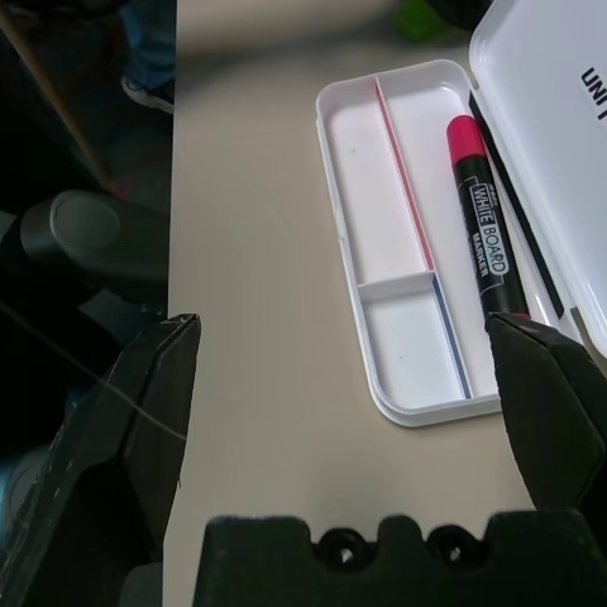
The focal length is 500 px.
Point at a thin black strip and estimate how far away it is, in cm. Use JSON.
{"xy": [473, 106], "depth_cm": 26.9}
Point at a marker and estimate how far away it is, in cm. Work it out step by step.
Location: (496, 275)
Edge pixels: (466, 223), (502, 214)
Apparent span = sqrt((502 - 466)^2 + (223 - 214)^2) = 37 px
Actual span: about 1.6 cm
Depth = focal length * actual span / apparent span = 500 * 1.6 / 37 = 21.6 cm
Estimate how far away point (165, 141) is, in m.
1.418
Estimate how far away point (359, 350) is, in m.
0.226
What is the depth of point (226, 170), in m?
0.290
